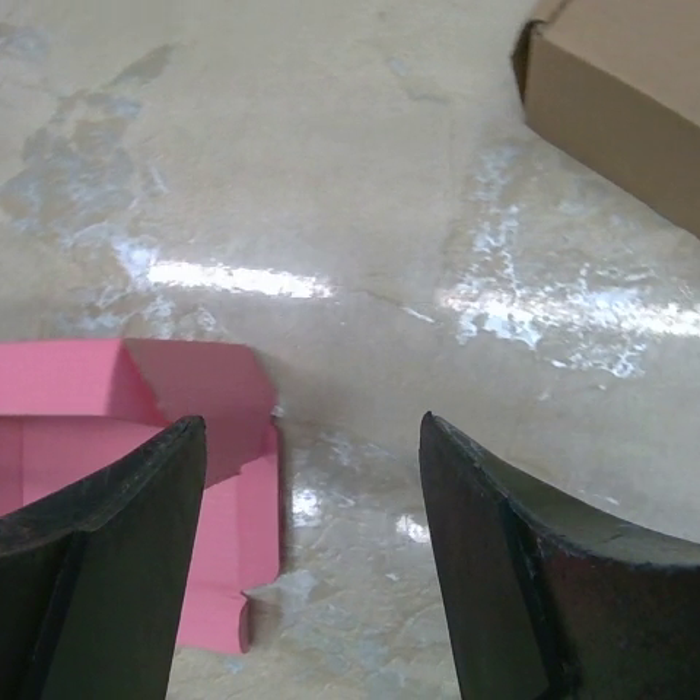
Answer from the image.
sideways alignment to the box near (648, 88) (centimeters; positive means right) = +8.6
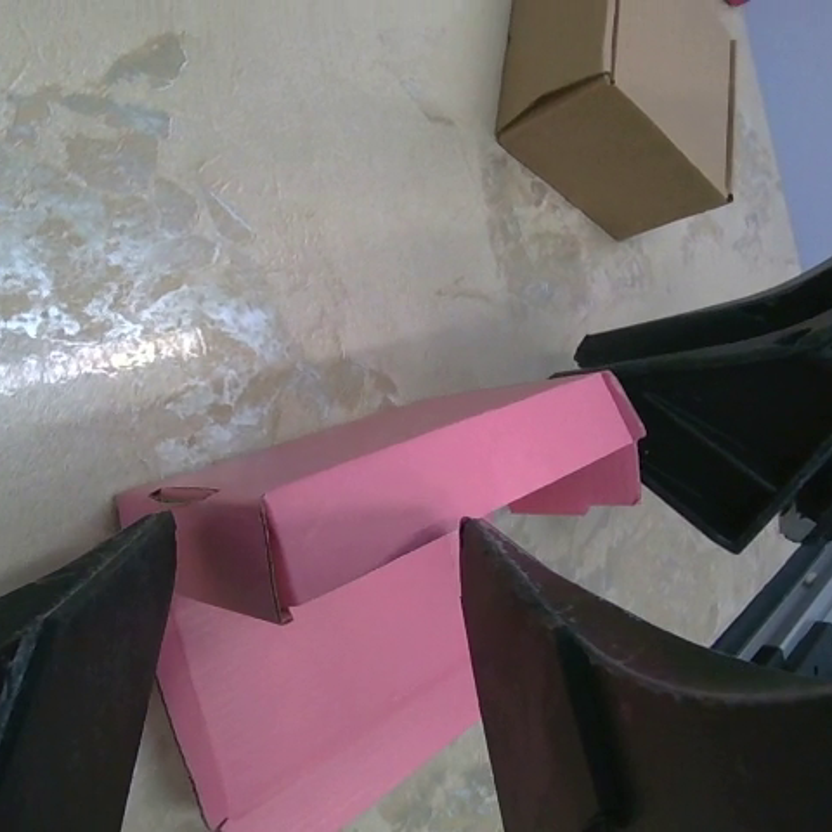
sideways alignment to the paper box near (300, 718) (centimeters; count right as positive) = -0.9
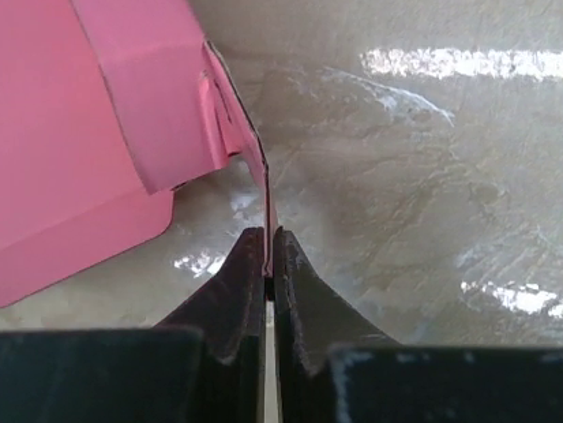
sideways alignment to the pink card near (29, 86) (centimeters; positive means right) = -8.7
